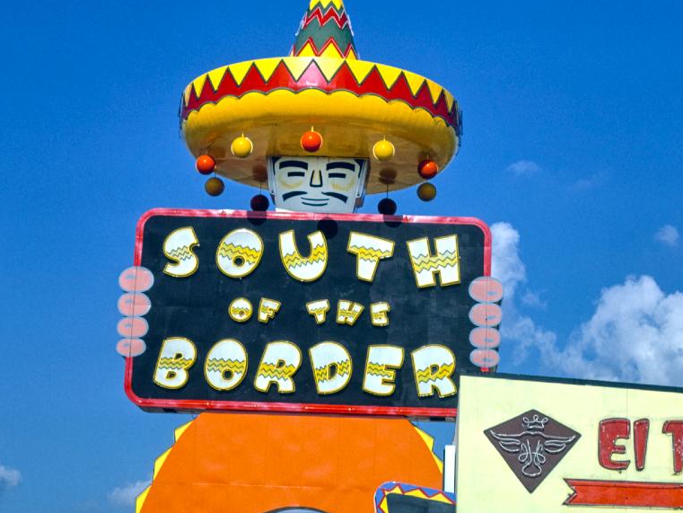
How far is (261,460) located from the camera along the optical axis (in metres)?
30.3

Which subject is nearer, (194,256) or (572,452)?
(572,452)

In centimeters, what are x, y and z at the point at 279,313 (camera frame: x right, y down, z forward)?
(-119, 111, 3148)

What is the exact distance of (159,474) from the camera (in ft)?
99.3

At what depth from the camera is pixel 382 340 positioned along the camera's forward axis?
31.3 m

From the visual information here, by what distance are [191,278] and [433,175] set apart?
5.22 m

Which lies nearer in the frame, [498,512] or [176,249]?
[498,512]

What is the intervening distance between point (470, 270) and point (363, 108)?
3.77 metres

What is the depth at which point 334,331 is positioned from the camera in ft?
103

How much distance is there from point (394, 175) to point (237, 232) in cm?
363

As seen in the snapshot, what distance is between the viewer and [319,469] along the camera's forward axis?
30.2 metres

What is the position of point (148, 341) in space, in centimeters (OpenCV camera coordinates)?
(-368, 163, 3126)

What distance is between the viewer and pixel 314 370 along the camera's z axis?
31.1 metres

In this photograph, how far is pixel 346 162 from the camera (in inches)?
1269

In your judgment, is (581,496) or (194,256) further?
(194,256)

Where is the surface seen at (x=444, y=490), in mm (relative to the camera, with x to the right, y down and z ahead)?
(1876, 4261, 29567)

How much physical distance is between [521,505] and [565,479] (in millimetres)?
805

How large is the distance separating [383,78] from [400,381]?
5754 millimetres

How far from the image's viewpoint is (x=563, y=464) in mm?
24554

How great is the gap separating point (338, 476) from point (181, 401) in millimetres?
3369

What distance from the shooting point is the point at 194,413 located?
31.2 m
